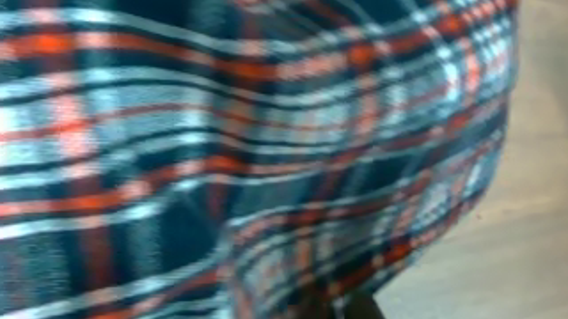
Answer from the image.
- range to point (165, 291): 16.7 cm.
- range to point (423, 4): 19.3 cm.
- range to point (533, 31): 32.4 cm.
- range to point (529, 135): 34.8 cm.
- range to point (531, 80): 33.5 cm.
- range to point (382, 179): 21.2 cm.
